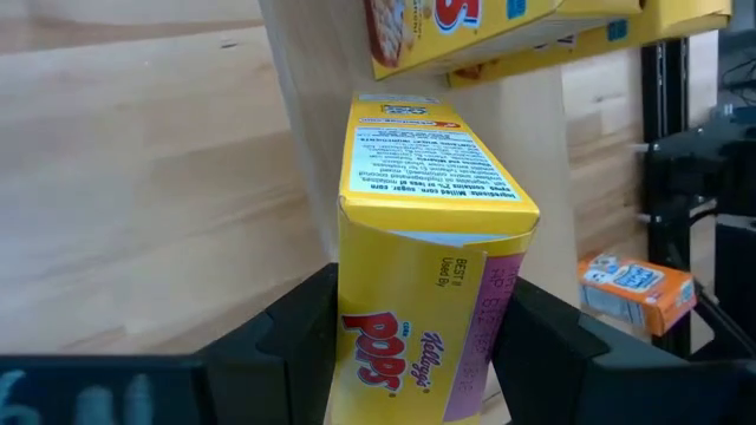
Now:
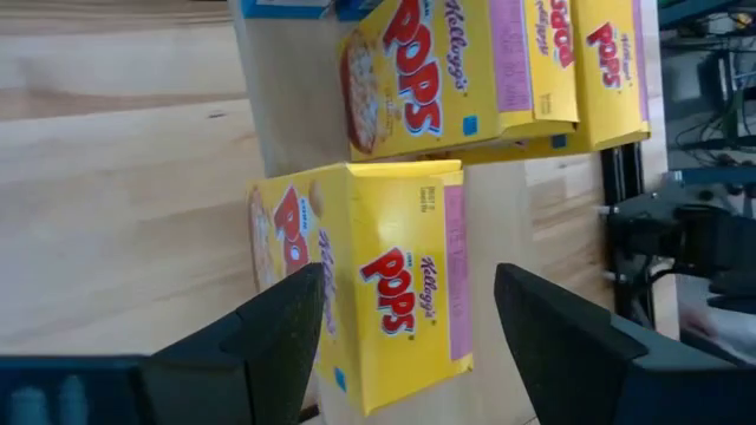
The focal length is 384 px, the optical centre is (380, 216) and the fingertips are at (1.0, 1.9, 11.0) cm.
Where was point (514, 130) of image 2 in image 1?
[572, 2]
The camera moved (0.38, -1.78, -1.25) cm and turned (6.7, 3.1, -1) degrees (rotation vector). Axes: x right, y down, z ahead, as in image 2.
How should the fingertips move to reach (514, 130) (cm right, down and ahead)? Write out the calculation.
In image 1: (572, 2)
Lens distortion: small
With the camera's turn undone = (572, 2) rotated by (-6.7, -3.1, 1) degrees = (540, 65)
Shift in y = 65 − 130 = -65 px
Pixels from centre = 65 − 216 = -151 px
Depth = (focal length × move down − pixels from centre × move ahead) ÷ shift = (384 × (-1.78) − (-151) × (-1.25)) ÷ (-65) = (-683.52 − 188.75) ÷ (-65) = -872.27 ÷ (-65) = 13.4 cm
Right of the camera = (x − centre x) × depth ÷ focal length = (514 − 380) × 13.4 ÷ 384 = 4.7 cm
Down from the camera = (y − centre y) × depth ÷ focal length = (130 − 216) × 13.4 ÷ 384 = -3.0 cm
Offset = (right, down, depth) − fingertips = (4.7, -3.0, 13.4) − (1.0, 1.9, 11.0) = (3.7, -4.9, 2.4) cm
Would closing now pinch that exact spot? no
